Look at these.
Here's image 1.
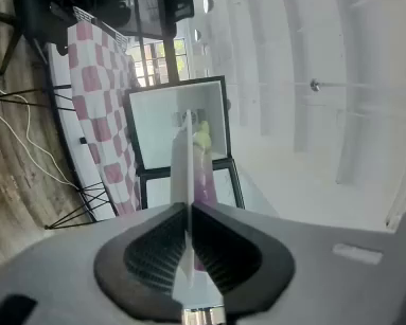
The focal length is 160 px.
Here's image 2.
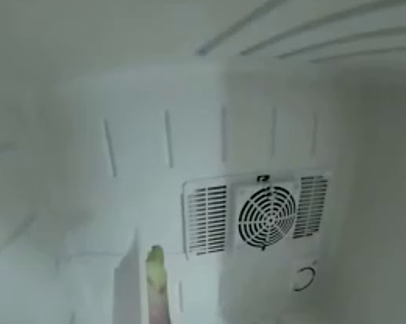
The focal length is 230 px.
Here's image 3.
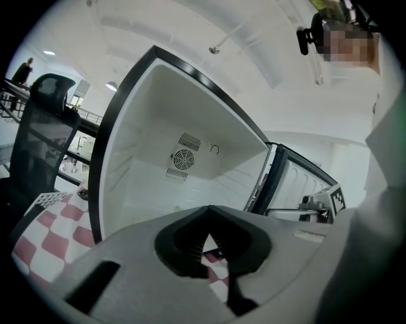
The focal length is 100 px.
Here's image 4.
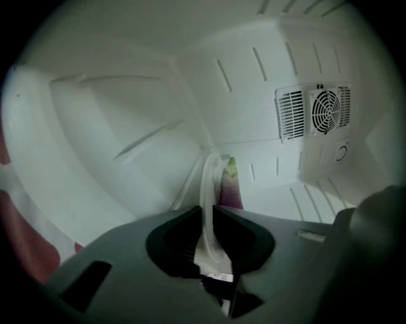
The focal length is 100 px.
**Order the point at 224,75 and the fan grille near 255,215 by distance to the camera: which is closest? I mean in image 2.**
the point at 224,75

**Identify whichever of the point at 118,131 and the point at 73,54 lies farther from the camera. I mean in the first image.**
the point at 118,131

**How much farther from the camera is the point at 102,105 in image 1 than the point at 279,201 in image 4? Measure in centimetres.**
27.6 centimeters

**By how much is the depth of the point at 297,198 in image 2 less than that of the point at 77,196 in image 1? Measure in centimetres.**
91.6 centimeters

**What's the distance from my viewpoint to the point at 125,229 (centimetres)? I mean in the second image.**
25.8 centimeters

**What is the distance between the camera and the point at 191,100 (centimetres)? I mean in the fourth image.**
16.5 centimeters

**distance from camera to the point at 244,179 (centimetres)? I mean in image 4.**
25.0 centimeters

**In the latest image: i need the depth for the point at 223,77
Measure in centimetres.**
13.0 centimeters

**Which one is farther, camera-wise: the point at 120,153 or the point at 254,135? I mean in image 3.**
the point at 254,135

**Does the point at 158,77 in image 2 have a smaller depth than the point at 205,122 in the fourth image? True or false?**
false

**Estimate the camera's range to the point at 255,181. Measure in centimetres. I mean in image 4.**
24.5 centimeters

